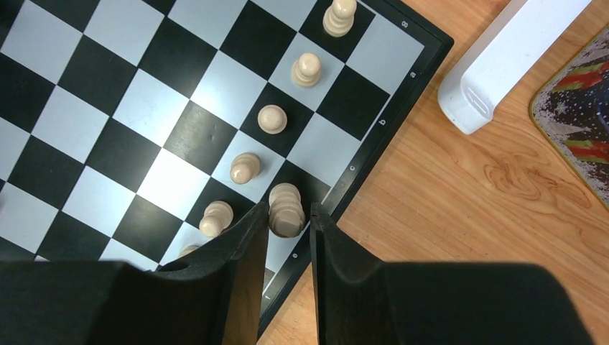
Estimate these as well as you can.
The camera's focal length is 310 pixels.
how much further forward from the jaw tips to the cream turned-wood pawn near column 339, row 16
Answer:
6.9 cm.
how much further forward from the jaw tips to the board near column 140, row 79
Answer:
6.5 cm.
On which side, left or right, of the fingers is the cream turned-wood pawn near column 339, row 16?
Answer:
Right.
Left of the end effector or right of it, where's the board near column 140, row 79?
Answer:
Left.
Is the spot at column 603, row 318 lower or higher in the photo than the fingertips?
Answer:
Lower.
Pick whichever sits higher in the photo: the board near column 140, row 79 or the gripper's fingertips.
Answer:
The board near column 140, row 79.
